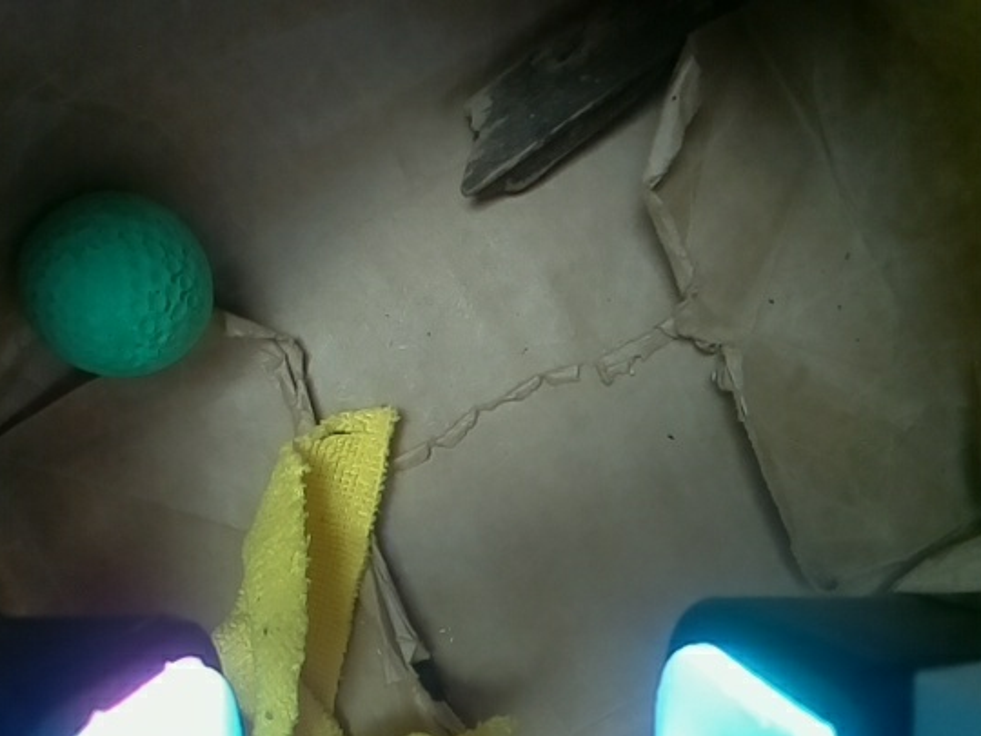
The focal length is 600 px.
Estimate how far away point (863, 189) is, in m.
0.140
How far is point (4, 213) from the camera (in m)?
0.112
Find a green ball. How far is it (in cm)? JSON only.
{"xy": [117, 284], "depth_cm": 11.5}
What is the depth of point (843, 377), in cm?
14.9
